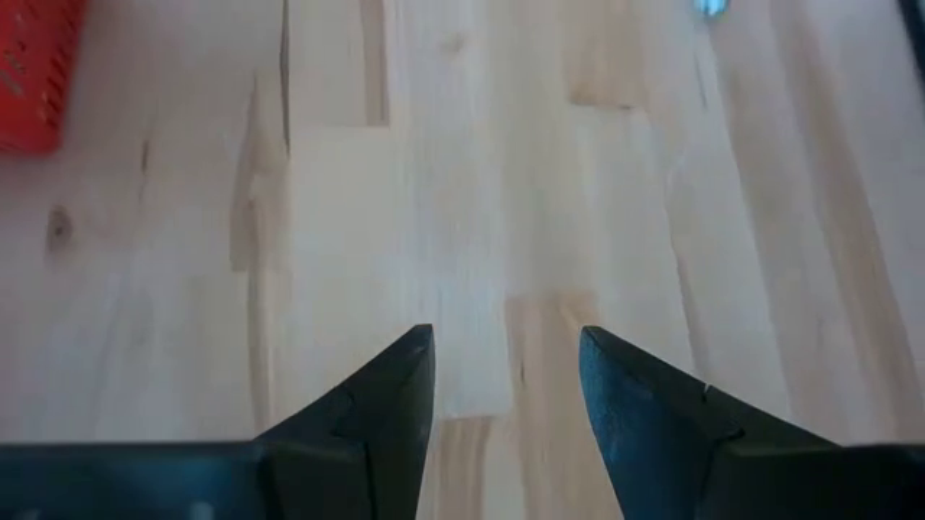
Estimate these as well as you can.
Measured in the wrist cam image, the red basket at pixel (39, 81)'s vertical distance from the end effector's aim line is 60 mm up.
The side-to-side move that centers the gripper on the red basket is 158 mm to the left.
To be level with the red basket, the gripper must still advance 75 mm.
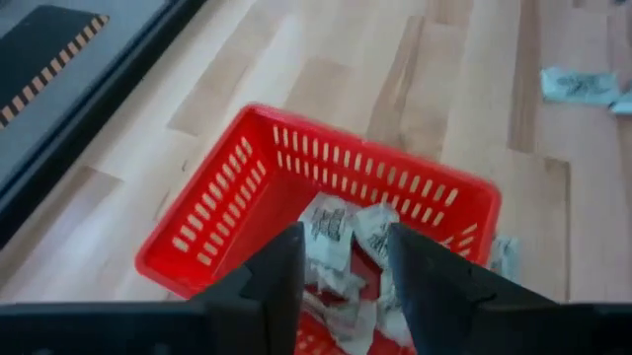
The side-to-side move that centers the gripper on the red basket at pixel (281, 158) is 36 mm to the left.
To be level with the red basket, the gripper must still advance 115 mm.
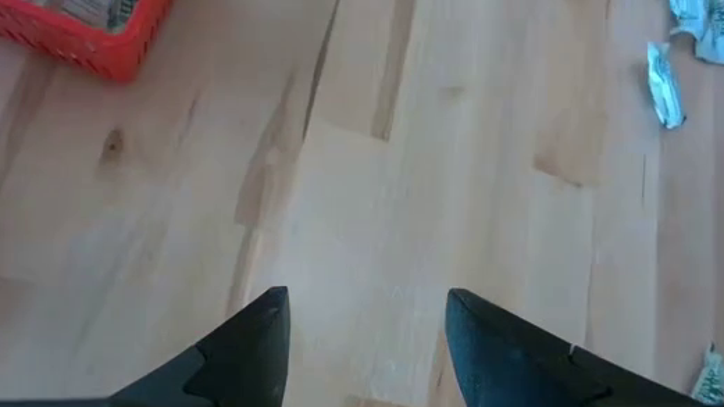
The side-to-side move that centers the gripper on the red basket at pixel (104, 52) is 94 mm to the left.
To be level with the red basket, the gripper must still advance 82 mm.
